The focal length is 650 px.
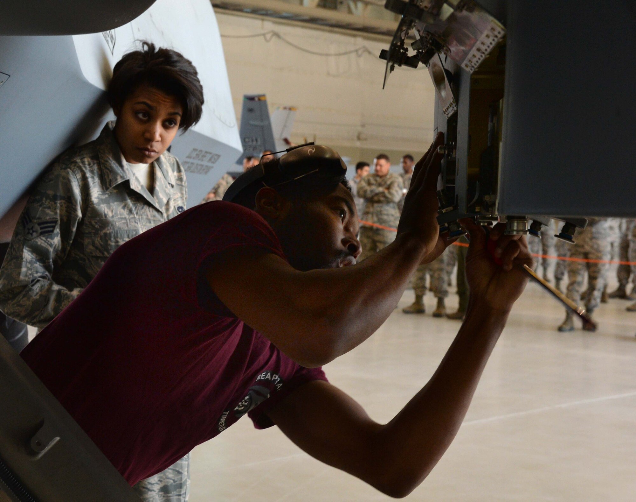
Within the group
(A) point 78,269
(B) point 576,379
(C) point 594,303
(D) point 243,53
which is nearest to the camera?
(A) point 78,269

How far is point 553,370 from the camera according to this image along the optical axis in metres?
4.29

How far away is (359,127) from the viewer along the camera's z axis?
48.0ft

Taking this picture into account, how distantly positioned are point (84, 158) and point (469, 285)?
892 mm

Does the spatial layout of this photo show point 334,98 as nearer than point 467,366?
No

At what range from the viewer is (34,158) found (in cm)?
133

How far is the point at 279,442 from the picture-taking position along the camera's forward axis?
2.90 m

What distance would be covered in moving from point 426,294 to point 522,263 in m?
7.87

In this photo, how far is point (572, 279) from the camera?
241 inches

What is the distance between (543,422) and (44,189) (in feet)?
8.88

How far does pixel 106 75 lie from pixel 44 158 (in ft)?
0.77

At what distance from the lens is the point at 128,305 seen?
80 cm

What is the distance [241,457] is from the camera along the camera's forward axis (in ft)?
8.82

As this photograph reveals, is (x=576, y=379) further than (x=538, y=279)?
Yes

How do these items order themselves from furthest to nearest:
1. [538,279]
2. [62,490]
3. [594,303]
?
[594,303] > [538,279] > [62,490]

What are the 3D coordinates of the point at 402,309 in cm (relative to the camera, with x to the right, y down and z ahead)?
(93, 65, 715)

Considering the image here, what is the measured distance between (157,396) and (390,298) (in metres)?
0.33

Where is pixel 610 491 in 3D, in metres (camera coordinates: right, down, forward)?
(1.11, 0.92, 2.47)

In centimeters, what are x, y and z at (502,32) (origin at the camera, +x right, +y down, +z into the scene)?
(19, -22, 66)

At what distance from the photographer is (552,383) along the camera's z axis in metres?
3.96

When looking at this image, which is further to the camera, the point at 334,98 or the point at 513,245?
the point at 334,98

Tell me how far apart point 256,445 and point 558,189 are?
2.43m

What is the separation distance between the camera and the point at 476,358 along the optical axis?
3.29 feet
